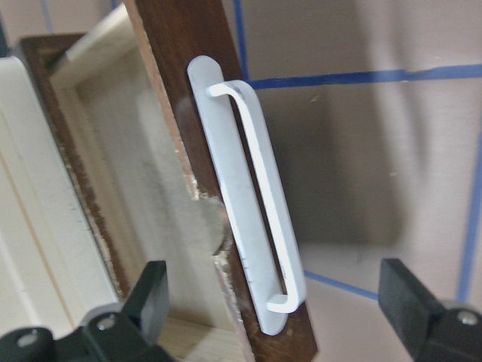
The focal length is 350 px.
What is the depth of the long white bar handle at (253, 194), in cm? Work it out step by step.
Real size ≈ 16.7 cm
Endpoints: (216, 62), (287, 313)
Size in pixels = √((287 − 216)² + (313 − 62)²) = 261 px
Distance from the camera = focal length × real size / size in pixels = 350 × 16.7 / 261 = 22.4 cm
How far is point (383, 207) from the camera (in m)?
0.349
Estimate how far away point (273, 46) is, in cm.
36.6
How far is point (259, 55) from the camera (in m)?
0.382
